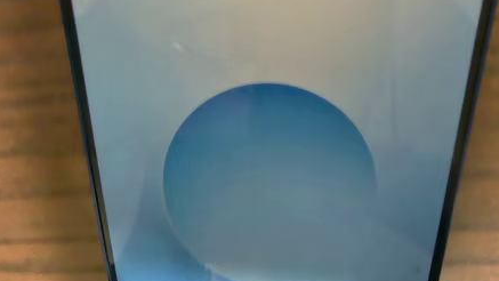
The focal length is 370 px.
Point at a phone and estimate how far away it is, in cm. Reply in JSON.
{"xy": [276, 99], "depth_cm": 7.3}
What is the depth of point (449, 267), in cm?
9.0
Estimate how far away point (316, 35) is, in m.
0.068
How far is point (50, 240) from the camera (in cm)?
9.2
